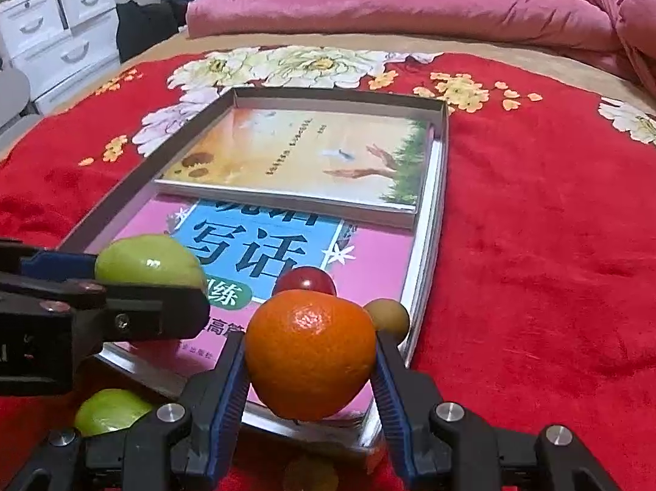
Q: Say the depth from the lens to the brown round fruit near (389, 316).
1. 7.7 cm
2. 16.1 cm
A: 2
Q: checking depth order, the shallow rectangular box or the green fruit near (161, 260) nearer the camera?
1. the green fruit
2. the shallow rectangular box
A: 1
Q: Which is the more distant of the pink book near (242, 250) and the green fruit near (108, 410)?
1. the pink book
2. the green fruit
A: 1
